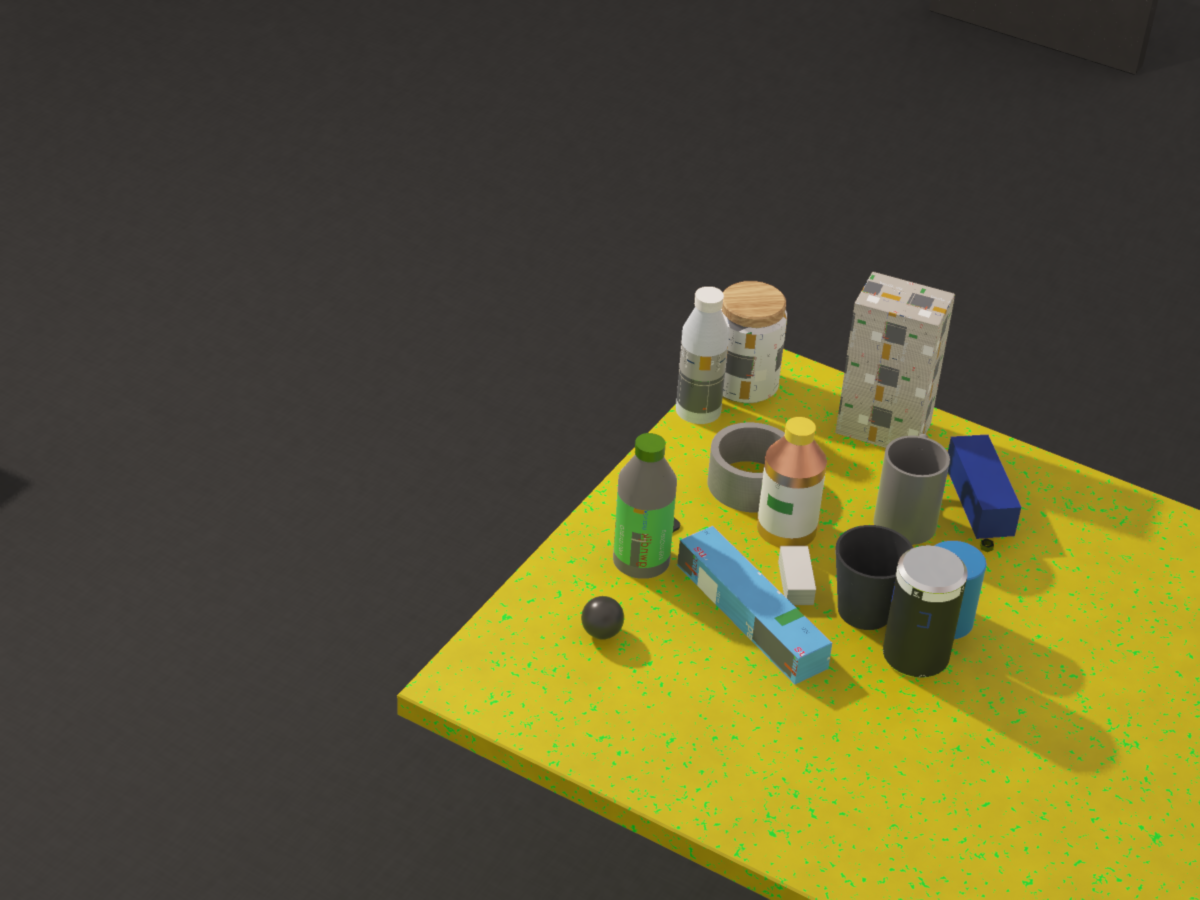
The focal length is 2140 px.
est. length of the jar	0.14 m
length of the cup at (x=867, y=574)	0.10 m
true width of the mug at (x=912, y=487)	0.06 m
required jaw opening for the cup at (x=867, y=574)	0.06 m
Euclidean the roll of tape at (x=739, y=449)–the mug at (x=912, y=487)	0.22 m
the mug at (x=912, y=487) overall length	0.11 m
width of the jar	0.06 m
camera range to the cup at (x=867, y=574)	2.16 m
